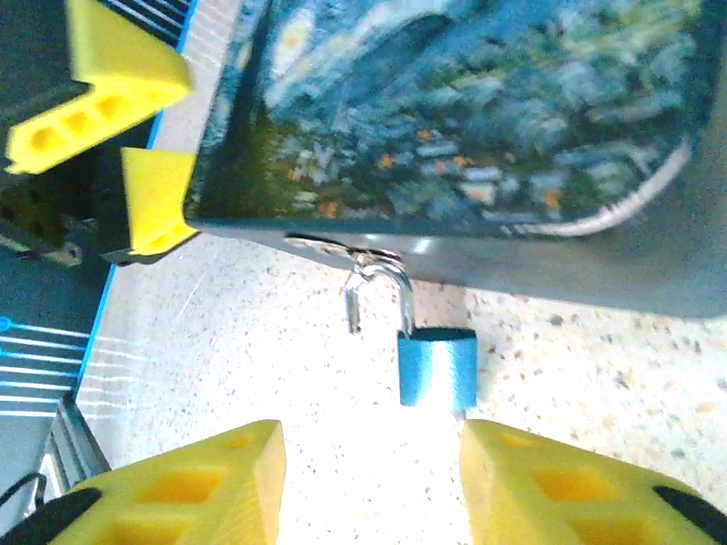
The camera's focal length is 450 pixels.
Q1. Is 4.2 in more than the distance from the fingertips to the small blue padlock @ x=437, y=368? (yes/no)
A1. Yes

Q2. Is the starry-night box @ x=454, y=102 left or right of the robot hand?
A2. Right

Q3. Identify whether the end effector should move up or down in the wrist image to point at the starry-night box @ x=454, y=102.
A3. Up

